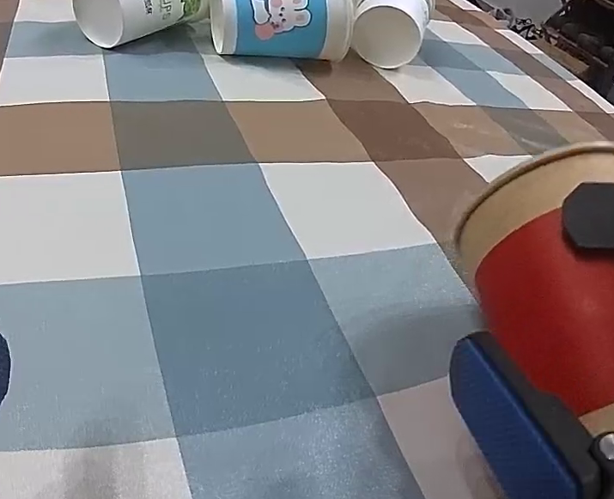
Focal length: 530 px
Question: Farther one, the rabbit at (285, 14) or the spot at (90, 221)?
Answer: the rabbit at (285, 14)

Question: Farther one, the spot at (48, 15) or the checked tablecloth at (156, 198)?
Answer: the spot at (48, 15)

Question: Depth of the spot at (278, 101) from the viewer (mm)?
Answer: approximately 307 millimeters

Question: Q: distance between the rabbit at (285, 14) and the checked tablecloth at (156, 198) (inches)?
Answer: approximately 6.6 inches

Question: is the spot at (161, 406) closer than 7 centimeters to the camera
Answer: no

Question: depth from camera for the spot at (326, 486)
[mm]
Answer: approximately 145 millimeters

